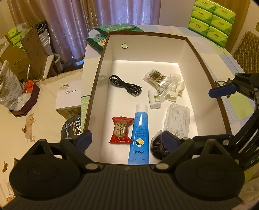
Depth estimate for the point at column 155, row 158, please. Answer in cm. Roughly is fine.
24 cm
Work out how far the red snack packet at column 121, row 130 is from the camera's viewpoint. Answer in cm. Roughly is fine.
25 cm
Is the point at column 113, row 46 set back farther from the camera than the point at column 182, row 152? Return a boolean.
True
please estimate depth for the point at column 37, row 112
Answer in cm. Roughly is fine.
62 cm
